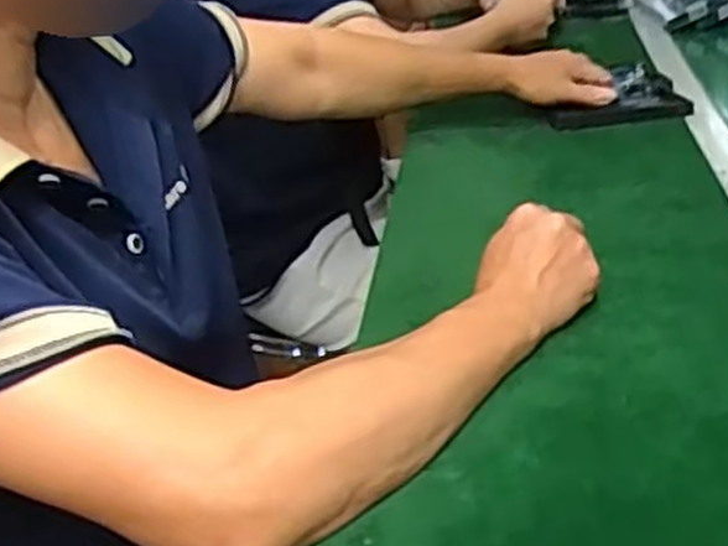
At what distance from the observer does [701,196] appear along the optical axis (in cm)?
81.2

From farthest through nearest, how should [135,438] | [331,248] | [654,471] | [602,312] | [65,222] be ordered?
[331,248] > [602,312] > [65,222] > [654,471] > [135,438]

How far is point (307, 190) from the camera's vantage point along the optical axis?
132.5 centimetres

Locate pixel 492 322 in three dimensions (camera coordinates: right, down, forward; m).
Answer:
(0.078, 0.030, 0.554)

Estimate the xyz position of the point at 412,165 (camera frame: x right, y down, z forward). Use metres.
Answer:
(0.052, -0.106, 0.955)

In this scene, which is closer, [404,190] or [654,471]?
[654,471]

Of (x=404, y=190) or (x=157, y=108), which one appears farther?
(x=404, y=190)

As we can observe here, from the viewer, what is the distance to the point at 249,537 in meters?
0.415

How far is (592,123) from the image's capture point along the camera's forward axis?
39.40 inches

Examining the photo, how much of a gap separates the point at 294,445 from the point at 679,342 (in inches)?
11.30

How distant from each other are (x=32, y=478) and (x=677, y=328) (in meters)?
0.403

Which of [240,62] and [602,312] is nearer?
[602,312]

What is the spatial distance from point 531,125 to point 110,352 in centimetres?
66.7

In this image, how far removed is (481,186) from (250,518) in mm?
522

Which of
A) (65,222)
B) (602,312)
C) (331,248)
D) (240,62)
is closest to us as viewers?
(65,222)

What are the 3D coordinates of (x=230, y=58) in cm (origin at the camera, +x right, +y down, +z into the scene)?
(-10.5, -17.2, 81.9)

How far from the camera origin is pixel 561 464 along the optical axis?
48.1cm

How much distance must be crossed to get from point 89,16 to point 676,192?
1.696 ft

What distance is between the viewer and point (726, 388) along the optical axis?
53.6 cm

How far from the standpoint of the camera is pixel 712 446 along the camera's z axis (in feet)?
1.602

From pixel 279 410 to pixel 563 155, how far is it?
561 mm

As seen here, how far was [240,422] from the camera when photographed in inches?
17.24

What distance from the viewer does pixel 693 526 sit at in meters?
0.428
